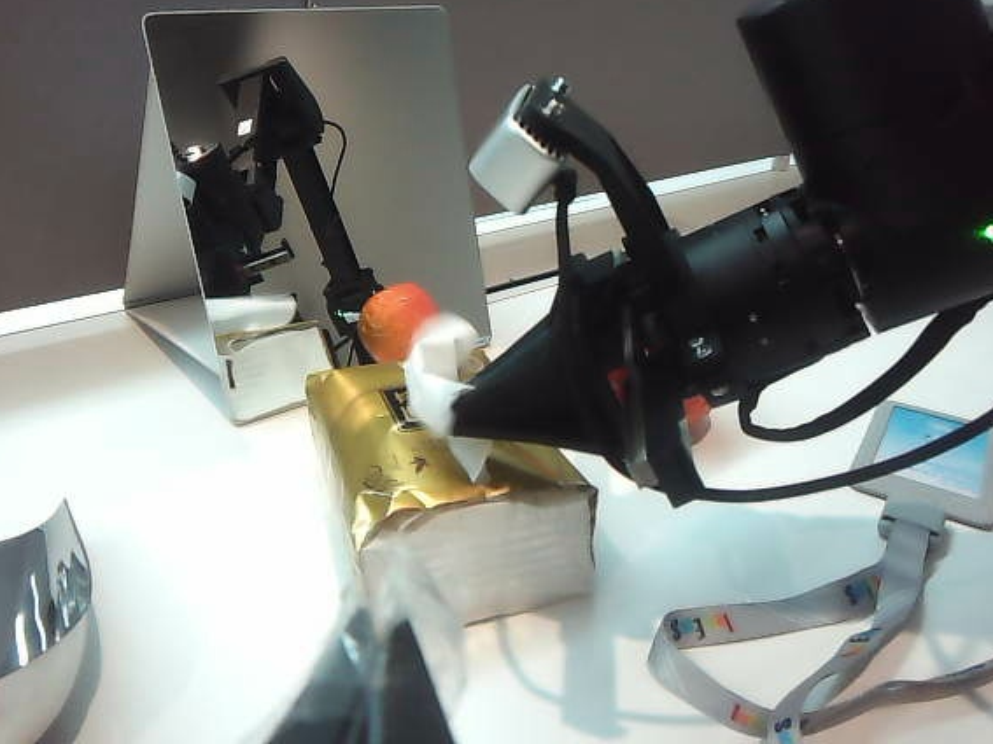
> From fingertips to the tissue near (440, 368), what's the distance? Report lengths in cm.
21.0cm
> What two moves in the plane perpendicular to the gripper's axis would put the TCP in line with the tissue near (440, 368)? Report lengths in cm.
right: 0.2cm, then down: 8.2cm
